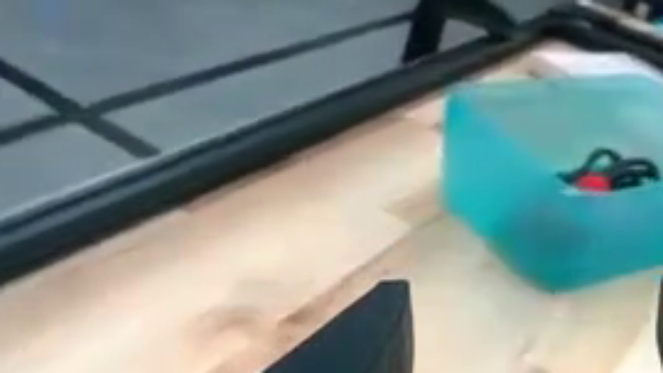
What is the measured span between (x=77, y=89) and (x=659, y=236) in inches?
84.82

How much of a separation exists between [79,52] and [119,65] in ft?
0.465

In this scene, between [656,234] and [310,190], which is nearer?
[656,234]

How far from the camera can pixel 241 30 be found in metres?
2.945

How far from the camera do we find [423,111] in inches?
22.79

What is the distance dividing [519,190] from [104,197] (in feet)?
0.658

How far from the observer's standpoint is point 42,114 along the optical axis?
86.97 inches

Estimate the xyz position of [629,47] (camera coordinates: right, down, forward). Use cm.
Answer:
(29.9, -14.0, 75.9)

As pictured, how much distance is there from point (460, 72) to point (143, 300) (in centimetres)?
36.5

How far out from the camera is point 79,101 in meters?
2.291

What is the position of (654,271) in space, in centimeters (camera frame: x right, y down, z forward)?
(18.6, 4.9, 43.6)

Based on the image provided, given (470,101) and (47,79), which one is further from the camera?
(47,79)

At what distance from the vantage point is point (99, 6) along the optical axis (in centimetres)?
294.2

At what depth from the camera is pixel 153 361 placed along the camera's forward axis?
329mm

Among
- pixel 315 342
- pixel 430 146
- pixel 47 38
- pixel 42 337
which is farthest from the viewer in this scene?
pixel 47 38

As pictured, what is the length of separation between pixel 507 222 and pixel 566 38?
0.433 m

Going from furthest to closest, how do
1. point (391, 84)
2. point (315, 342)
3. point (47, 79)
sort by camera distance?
point (47, 79) > point (391, 84) > point (315, 342)

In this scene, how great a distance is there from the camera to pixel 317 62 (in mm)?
2805

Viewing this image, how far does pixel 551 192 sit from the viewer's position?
0.372 metres

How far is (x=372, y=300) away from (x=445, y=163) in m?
0.367

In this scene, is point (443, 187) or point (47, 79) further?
point (47, 79)

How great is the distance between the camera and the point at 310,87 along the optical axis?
2.609 metres

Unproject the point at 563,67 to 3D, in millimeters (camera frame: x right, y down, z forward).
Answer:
(205, -105, 678)
